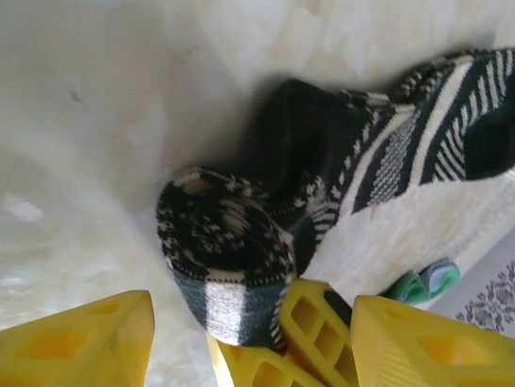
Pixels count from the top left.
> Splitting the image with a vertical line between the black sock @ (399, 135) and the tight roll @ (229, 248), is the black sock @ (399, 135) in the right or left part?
right
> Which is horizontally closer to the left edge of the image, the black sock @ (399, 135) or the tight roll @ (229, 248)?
the tight roll
